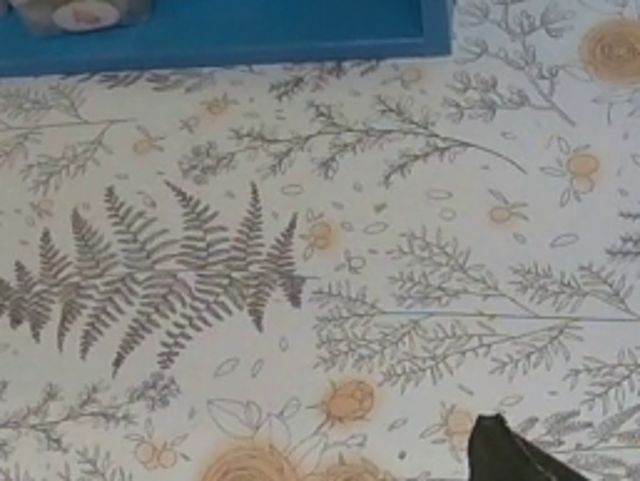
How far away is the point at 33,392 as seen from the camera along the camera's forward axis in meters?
0.422

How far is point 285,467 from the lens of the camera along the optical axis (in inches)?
15.21

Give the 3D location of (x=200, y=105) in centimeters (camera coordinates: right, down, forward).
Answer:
(-6.0, -6.6, 49.2)

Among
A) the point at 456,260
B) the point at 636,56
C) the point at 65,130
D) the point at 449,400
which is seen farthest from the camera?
the point at 65,130

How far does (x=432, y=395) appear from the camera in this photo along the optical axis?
393 mm

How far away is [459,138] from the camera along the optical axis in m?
0.456

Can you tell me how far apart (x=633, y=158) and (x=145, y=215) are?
219mm

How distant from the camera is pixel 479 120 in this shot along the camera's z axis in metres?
0.460

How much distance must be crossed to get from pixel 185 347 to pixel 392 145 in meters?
0.134

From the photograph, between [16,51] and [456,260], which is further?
[16,51]

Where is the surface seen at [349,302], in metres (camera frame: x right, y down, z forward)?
(0.012, 0.027, 0.421)

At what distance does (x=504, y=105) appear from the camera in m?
0.462

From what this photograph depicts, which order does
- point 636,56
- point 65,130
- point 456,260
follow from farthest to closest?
point 65,130
point 636,56
point 456,260

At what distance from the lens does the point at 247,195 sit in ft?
1.504

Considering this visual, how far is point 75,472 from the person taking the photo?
39.9 centimetres

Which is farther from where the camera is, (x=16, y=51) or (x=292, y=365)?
(x=16, y=51)

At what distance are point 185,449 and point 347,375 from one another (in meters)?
0.074

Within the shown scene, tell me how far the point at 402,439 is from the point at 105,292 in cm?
15.3

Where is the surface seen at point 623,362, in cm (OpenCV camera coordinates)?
(11.8, 4.8, 38.9)

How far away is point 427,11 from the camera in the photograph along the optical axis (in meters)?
0.459

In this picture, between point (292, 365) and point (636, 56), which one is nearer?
point (292, 365)

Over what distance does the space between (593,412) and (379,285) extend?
0.333 feet

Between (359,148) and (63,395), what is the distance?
176 millimetres
